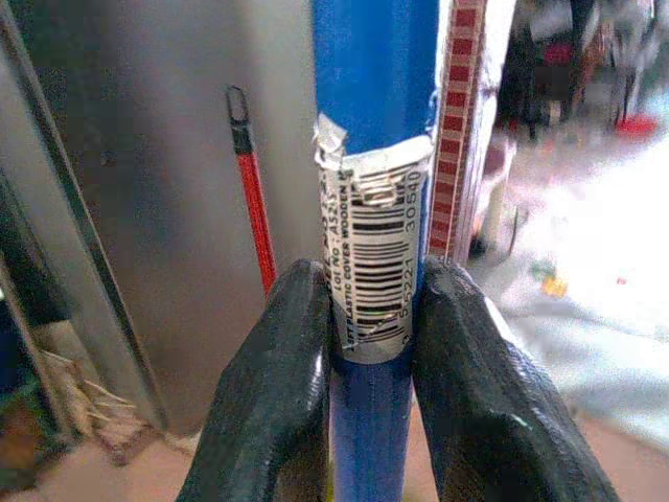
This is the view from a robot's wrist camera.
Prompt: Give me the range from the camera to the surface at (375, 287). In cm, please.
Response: 7.1 centimetres.

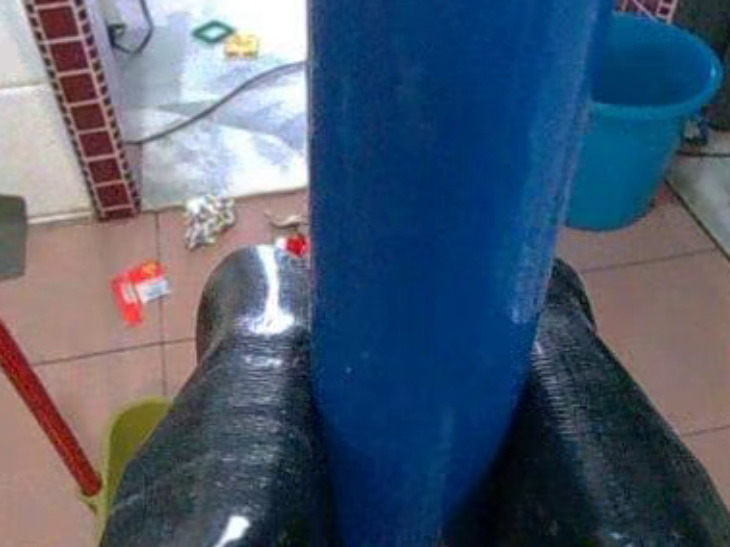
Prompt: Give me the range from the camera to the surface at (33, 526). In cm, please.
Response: 88.8 centimetres.

